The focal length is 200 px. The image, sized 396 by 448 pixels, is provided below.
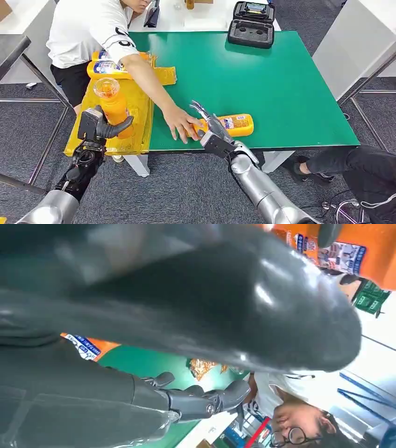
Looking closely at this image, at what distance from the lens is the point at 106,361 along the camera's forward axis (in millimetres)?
327
